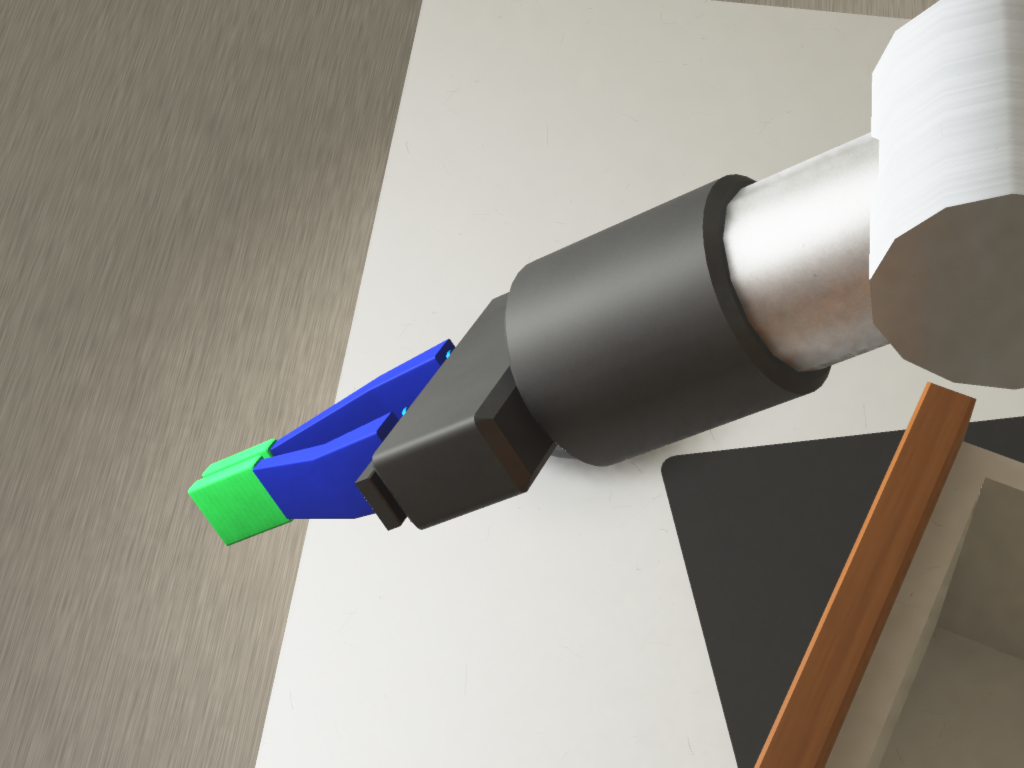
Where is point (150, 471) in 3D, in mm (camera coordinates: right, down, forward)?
(-355, 86, 2058)

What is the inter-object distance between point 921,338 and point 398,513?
0.544ft

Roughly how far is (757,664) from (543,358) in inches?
17.61

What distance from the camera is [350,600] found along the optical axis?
101.3 cm

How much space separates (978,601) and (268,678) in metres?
1.442

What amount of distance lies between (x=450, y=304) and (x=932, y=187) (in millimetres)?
650

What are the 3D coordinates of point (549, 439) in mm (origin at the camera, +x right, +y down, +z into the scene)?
(11, 16, 599)

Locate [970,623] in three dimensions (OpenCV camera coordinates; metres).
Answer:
(0.117, 0.061, 0.533)

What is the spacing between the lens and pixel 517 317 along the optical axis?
0.593m

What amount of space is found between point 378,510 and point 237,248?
1673 mm

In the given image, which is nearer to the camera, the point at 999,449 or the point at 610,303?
the point at 610,303

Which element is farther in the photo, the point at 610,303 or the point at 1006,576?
the point at 610,303

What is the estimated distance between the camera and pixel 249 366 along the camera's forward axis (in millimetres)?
2147

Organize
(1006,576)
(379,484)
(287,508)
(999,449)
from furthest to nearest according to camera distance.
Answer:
(999,449)
(287,508)
(379,484)
(1006,576)

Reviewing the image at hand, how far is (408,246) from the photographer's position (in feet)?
3.820

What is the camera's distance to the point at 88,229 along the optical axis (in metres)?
2.264

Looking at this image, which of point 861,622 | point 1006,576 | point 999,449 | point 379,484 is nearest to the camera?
point 861,622

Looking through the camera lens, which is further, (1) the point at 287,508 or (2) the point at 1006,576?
(1) the point at 287,508

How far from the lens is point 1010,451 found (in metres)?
1.082

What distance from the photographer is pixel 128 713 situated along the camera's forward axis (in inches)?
74.16

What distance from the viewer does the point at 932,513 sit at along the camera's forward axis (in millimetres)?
484

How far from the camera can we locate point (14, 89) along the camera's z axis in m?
2.401

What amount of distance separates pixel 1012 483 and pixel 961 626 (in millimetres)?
60
